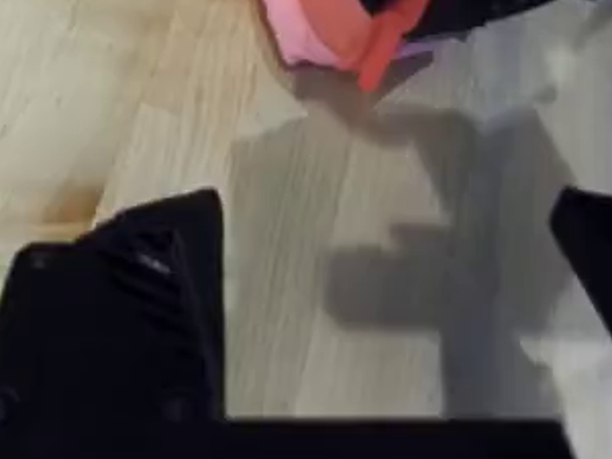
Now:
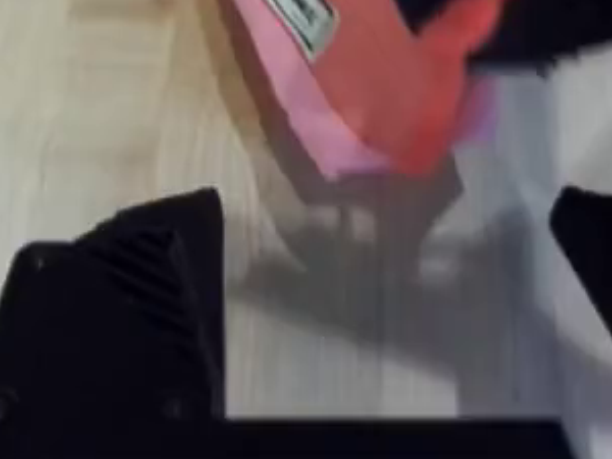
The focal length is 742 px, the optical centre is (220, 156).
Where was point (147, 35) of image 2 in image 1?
out of view
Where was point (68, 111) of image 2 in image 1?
out of view
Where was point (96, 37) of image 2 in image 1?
out of view
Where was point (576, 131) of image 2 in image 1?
[547, 58]
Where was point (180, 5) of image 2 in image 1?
out of view
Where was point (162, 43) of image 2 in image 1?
out of view
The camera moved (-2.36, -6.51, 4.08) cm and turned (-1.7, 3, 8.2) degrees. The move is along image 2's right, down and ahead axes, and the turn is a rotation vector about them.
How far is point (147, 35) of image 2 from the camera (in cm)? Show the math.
Same point in image 1: out of view, so can't triangulate
Depth by eye ≈ 31.4 cm
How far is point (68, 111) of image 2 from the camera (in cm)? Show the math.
Same point in image 1: out of view, so can't triangulate
Depth by eye ≈ 29.6 cm
